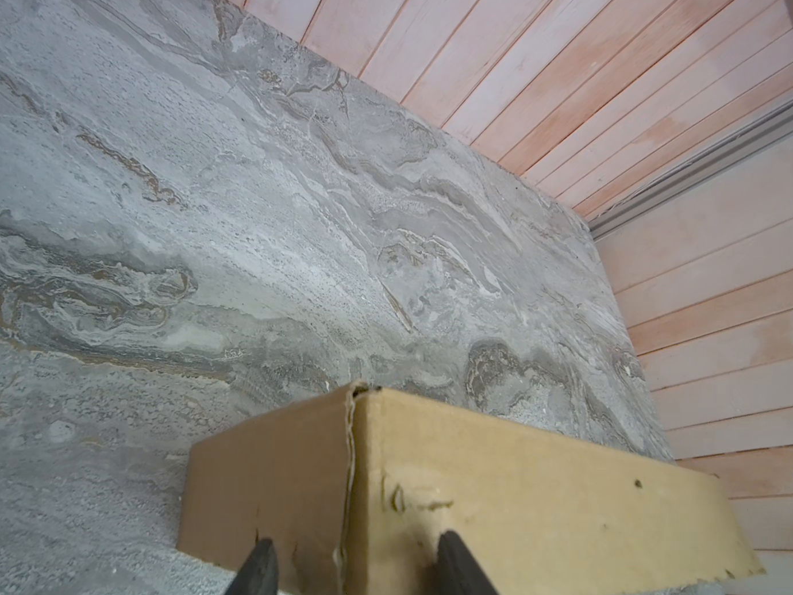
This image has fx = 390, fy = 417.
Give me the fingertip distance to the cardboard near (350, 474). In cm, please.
~2.2 cm

